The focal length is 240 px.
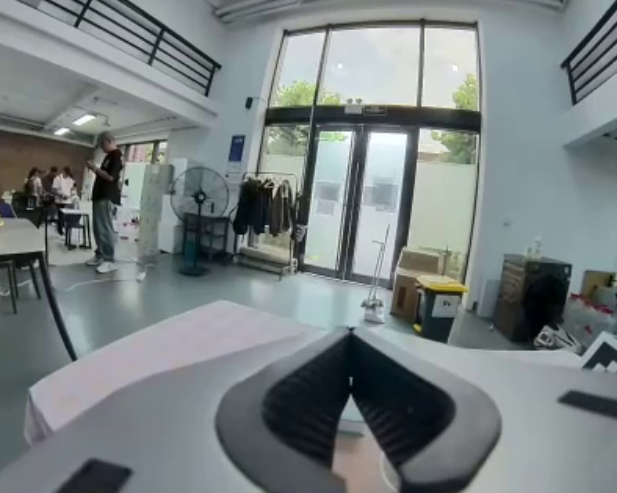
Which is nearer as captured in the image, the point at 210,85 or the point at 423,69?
the point at 423,69

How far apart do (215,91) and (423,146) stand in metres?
3.891

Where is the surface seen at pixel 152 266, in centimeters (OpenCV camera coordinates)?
(-225.9, 34.4, 322.1)

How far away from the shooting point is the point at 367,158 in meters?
3.227

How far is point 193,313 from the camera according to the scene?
0.703m

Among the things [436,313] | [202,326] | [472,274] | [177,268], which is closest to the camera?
[202,326]

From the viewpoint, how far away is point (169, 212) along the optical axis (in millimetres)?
3884

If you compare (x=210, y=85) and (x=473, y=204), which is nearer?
(x=473, y=204)

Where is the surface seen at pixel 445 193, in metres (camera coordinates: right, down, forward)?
(1.890, -0.705, 2.854)

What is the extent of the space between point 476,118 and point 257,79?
358.9 cm

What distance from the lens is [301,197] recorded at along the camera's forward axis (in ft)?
12.028

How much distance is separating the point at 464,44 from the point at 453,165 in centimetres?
207.1

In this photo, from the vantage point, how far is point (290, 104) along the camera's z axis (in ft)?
11.769

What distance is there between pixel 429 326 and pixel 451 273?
4.632 ft

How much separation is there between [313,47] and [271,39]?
790mm

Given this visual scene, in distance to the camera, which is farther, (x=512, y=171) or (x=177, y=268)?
(x=177, y=268)

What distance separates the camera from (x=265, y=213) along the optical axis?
347.3 cm

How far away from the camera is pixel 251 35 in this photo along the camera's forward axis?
134.99 inches

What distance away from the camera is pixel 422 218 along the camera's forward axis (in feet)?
9.944

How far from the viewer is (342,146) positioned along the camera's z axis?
10.971ft

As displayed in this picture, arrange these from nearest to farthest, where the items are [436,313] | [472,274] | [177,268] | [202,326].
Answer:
[202,326] → [436,313] → [472,274] → [177,268]

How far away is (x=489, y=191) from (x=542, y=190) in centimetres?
76.4

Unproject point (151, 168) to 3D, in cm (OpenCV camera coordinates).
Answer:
(-311.4, -141.4, 410.1)
